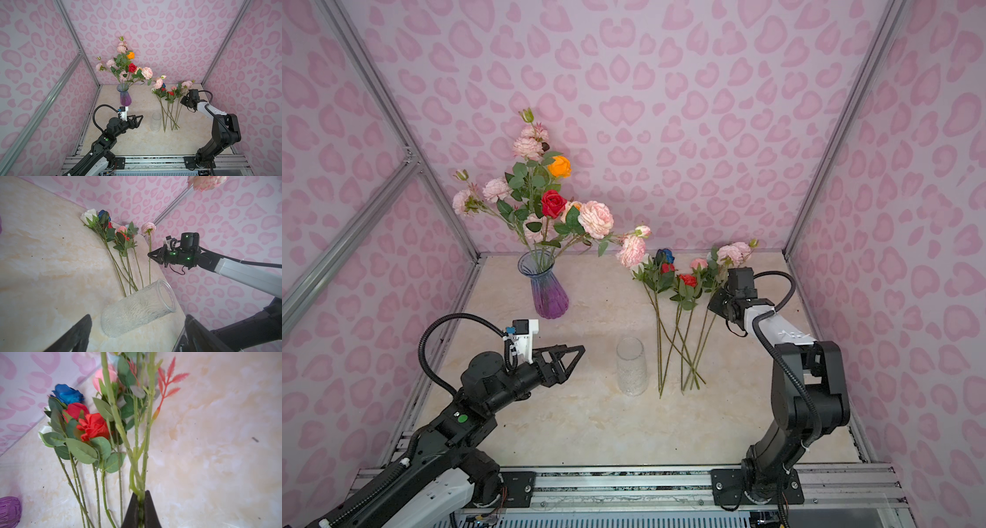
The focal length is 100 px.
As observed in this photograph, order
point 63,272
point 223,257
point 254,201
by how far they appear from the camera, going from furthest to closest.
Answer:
point 254,201 > point 223,257 > point 63,272

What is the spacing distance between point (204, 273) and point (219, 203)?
16.98 inches

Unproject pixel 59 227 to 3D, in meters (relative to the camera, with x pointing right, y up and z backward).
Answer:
(-0.266, 0.117, -0.336)

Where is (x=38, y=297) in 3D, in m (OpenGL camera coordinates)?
(-0.213, -0.068, -0.213)

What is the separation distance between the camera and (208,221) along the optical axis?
666mm

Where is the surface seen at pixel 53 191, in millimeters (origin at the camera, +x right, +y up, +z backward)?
(-355, 288, -418)

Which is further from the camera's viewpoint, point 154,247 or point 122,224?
point 154,247

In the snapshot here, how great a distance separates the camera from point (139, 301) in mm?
211

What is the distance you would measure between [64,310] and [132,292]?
0.24 m

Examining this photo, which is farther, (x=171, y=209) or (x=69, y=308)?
(x=171, y=209)

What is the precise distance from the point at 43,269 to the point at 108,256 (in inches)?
8.87

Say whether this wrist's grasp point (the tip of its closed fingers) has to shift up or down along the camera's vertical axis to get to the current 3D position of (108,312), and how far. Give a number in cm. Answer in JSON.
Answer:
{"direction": "down", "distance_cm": 7.2}

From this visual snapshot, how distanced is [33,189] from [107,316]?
477 mm

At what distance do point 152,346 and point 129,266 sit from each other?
12.60 inches

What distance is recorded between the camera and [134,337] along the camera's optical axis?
324 mm

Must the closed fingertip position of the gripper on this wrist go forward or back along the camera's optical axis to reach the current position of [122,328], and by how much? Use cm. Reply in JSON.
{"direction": "forward", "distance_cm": 14.4}

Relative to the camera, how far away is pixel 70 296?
25.6 centimetres

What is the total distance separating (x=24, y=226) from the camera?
0.26 meters

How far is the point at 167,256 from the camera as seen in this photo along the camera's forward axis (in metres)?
0.44

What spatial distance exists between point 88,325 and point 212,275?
2.551ft

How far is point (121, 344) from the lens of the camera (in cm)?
28.4

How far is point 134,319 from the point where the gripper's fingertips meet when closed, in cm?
13.7

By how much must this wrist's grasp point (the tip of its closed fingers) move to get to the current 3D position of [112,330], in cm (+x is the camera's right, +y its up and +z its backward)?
(-6.1, -10.7, -15.8)

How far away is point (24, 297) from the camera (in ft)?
0.65

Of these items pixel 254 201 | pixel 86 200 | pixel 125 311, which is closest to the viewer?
pixel 125 311

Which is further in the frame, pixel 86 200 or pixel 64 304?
pixel 86 200

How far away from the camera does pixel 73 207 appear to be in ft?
1.44
